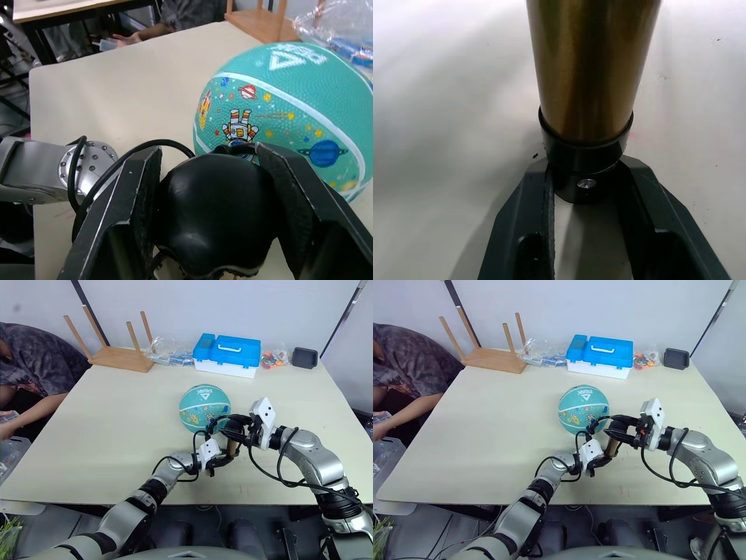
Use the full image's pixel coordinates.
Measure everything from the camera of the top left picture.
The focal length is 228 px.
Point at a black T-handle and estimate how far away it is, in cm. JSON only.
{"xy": [215, 216], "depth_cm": 7.0}
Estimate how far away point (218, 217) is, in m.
0.069
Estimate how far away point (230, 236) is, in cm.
6.8
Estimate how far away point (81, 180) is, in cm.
21.7
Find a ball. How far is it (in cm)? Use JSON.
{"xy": [285, 117], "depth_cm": 16.2}
